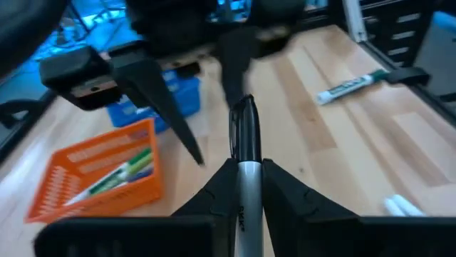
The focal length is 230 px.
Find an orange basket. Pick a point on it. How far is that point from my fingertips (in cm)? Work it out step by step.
Where the fingertips would meet: at (250, 171), depth ≈ 11.0 cm
Orange basket: at (80, 164), depth ≈ 34.4 cm
Ahead = object depth − fingertip depth = 34.4 − 11.0 = 23.4 cm
Right of the fingertips ≈ -23.4 cm
Down from the fingertips ≈ 3.1 cm
Total distance = √(ahead² + right² + down²) = √(23.4² + (-23.4)² + 3.1²) = 33.2 cm
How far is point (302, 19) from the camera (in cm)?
17.3
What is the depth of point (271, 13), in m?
0.154
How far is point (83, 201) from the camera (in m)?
0.257
